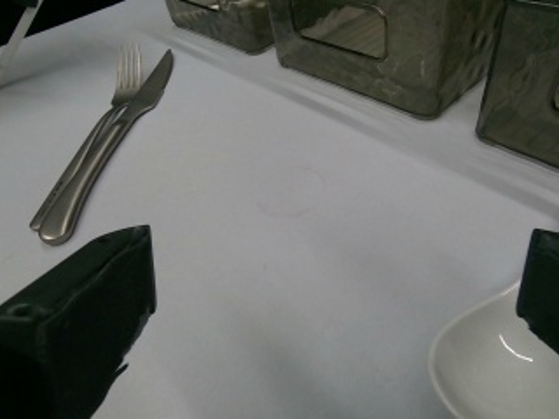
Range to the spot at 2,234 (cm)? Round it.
24 centimeters
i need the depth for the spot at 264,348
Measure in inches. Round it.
6 inches
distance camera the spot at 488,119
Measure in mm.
202 millimeters
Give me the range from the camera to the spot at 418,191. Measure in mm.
195 millimeters
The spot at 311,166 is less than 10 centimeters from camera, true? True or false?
False
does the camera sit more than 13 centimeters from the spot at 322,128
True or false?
True
